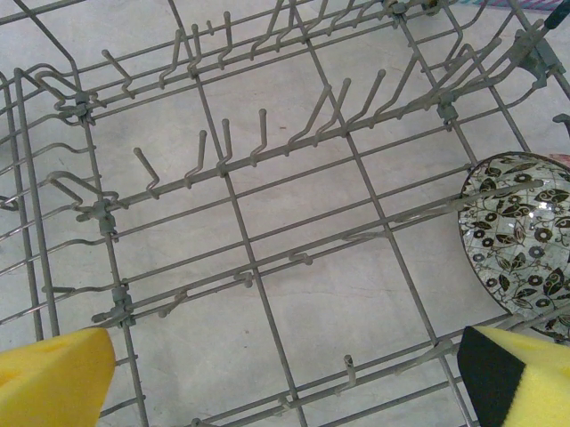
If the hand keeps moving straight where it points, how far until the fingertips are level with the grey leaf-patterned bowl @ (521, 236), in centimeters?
15.8
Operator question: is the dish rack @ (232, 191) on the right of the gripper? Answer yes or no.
No.
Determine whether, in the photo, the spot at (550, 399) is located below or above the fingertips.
Below.
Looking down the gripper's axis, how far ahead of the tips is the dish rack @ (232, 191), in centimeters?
21.0
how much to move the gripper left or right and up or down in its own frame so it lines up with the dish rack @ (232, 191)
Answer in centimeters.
left: 4.4, down: 4.2
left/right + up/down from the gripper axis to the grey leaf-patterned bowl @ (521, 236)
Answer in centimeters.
right: 17.7, down: 5.6
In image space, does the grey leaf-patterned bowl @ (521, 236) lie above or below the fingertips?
Above.
